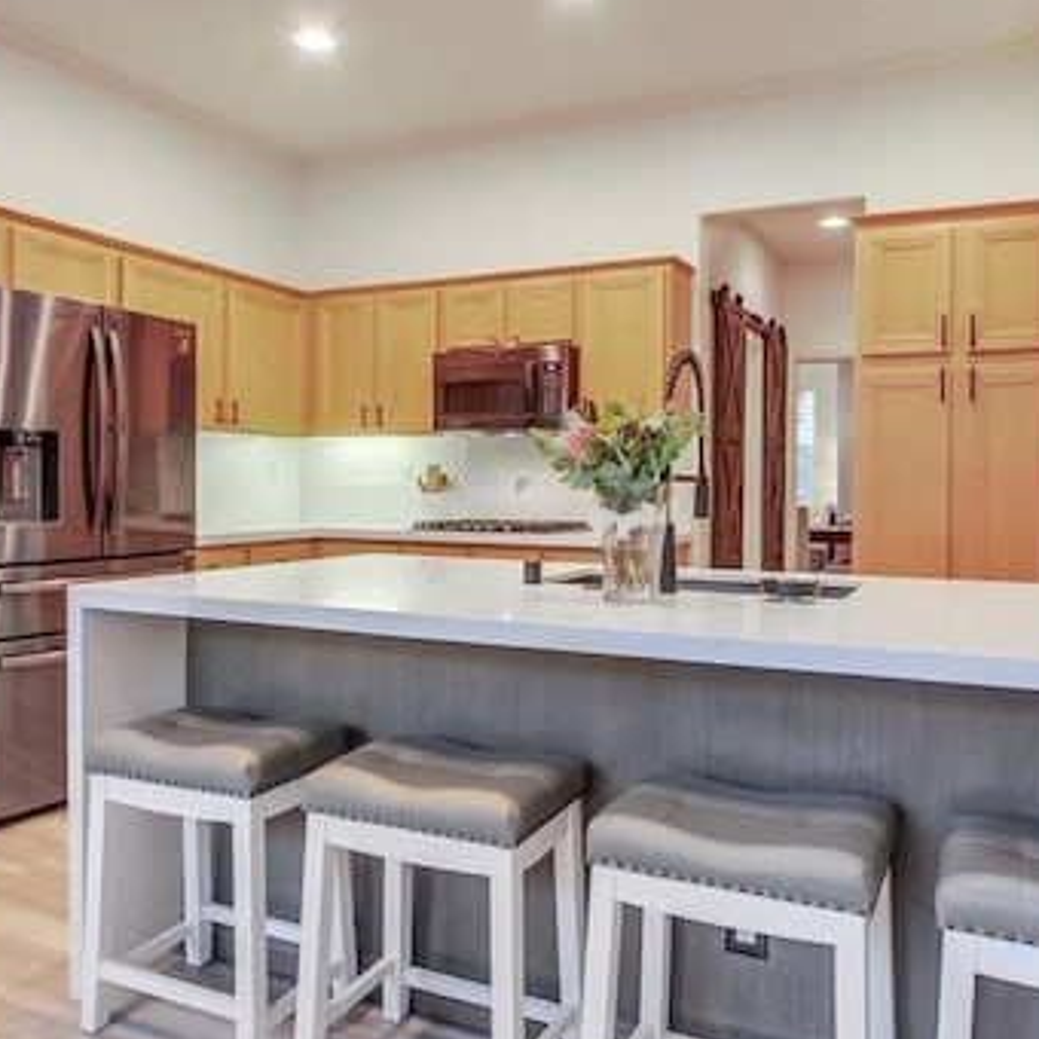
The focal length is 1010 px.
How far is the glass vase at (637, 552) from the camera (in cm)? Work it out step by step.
Edge pixels: (643, 504), (643, 601)
Real size ≈ 20.5 cm
Apparent size = 601 − 504 = 97 px
Distance = focal length × real size / apparent size = 1010 × 20.5 / 97 = 213.5 cm
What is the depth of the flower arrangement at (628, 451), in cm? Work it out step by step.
Edge pixels: (533, 432), (689, 446)
Real size ≈ 32.5 cm
Apparent size = √((689 − 533)² + (446 − 432)²) = 157 px
Distance = focal length × real size / apparent size = 1010 × 32.5 / 157 = 209.1 cm
